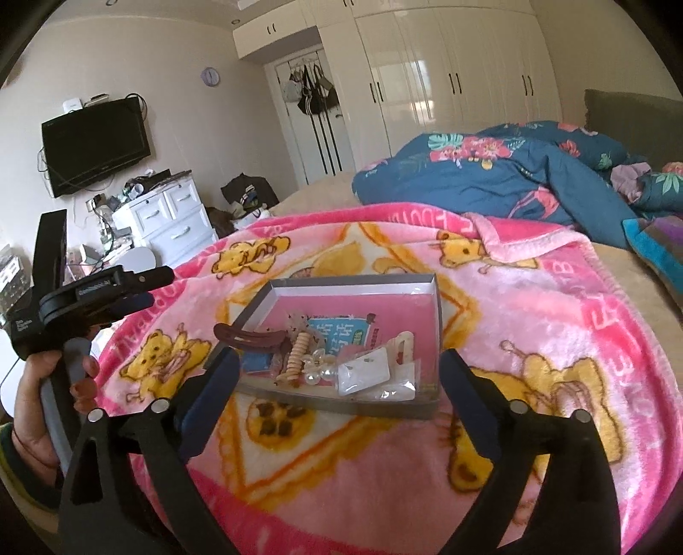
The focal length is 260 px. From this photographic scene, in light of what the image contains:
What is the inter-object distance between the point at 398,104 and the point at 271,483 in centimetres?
279.3

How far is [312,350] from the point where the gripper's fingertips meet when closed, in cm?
20.5

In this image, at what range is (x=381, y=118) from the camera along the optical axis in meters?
2.238

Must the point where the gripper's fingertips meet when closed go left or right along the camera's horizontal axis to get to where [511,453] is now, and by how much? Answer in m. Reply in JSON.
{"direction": "right", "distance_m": 0.047}

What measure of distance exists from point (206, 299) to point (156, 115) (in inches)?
72.18

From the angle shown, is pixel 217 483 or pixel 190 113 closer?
pixel 217 483

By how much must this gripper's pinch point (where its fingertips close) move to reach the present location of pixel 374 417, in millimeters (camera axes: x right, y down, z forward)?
(36, 110, 122)

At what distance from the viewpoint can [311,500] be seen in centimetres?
17.8

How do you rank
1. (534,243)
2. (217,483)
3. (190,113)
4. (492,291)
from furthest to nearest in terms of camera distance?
(190,113)
(534,243)
(492,291)
(217,483)

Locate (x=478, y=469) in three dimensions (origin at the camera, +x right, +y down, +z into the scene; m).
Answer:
(0.125, 0.171, 0.165)

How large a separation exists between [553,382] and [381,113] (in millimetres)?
2677

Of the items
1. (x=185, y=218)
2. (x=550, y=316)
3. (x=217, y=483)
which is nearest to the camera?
(x=217, y=483)

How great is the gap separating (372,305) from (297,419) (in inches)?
8.56

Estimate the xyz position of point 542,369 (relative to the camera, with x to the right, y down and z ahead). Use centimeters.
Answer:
(24.0, 10.5, 22.8)

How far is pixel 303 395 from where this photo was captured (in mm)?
257

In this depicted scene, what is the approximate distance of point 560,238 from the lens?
376 mm

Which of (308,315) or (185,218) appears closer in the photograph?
(308,315)

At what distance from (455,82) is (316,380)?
2.748 metres

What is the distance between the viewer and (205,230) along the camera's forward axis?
5.114 feet

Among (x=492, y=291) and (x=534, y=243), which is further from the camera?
(x=534, y=243)

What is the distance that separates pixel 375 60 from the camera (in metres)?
1.885

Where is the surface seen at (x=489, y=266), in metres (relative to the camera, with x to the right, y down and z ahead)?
(0.265, -0.025, 0.409)

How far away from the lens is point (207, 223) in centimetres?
158.2

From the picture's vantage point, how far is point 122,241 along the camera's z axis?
3.447 ft

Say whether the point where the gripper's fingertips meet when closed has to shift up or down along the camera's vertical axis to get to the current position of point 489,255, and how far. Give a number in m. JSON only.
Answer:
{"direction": "up", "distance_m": 0.084}

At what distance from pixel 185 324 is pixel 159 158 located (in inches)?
66.58

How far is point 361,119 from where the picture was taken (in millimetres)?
2294
